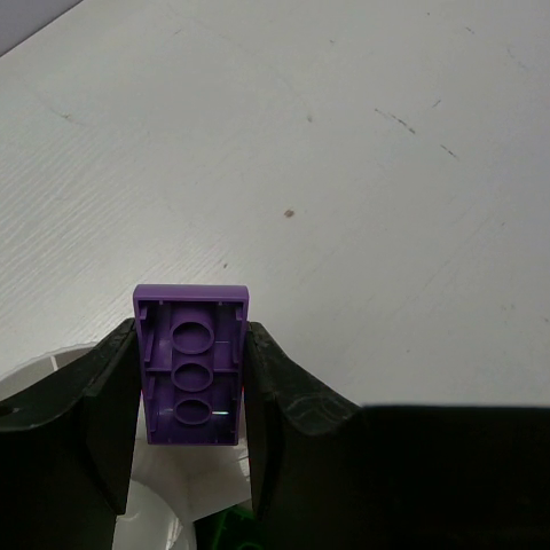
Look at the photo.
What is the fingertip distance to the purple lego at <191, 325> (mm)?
16 mm
